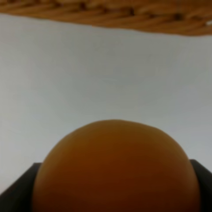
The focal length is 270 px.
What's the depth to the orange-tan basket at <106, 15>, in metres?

The camera is 0.157 metres from the orange-tan basket at <106, 15>.

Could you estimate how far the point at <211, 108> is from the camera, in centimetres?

It's 23.6 centimetres away.

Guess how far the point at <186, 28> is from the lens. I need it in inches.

About 6.3 inches from the camera.

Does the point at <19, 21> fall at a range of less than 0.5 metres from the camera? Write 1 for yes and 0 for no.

1

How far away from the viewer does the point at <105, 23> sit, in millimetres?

Estimated at 159 millimetres.

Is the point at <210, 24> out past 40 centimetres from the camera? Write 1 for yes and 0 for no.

0

